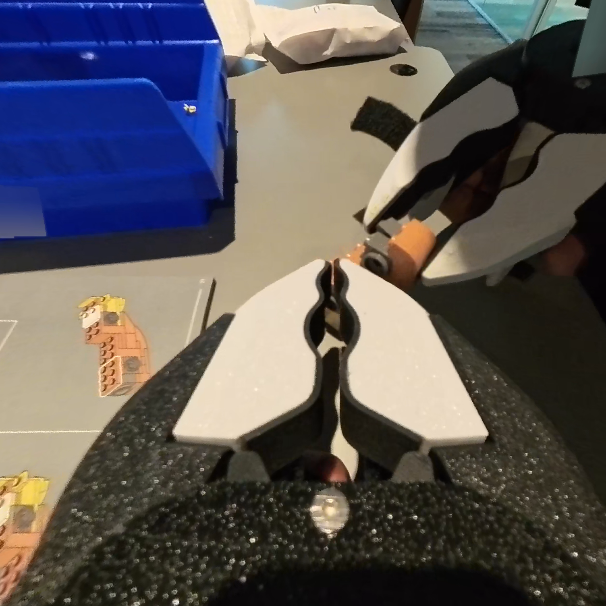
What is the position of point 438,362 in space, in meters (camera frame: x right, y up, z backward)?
(0.034, -0.014, -0.077)

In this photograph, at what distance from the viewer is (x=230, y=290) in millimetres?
214

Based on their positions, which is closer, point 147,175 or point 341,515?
point 341,515

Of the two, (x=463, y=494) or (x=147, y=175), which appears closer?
(x=463, y=494)

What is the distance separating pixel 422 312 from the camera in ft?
0.304

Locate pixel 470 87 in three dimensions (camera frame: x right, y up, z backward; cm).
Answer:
(7.7, 9.9, -13.7)

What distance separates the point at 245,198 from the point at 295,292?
18.2 centimetres

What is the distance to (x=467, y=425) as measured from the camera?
0.208ft

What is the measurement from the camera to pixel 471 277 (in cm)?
11.6

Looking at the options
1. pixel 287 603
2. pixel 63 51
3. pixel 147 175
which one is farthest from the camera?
pixel 63 51

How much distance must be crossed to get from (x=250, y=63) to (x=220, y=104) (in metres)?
0.191

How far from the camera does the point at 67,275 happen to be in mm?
224

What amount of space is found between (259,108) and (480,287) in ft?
0.937

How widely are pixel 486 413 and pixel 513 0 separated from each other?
4.249 meters

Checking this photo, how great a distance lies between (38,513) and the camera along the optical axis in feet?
0.498

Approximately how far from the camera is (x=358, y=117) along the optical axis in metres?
0.203

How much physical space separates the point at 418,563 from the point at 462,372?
42 millimetres

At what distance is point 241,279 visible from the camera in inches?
8.61

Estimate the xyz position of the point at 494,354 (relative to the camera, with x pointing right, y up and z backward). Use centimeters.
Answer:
(11.4, -3.0, -18.3)

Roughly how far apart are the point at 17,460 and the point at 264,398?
0.158 metres

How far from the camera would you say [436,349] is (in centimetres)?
8.1

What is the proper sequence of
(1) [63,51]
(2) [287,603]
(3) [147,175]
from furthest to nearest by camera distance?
(1) [63,51], (3) [147,175], (2) [287,603]

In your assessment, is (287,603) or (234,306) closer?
(287,603)
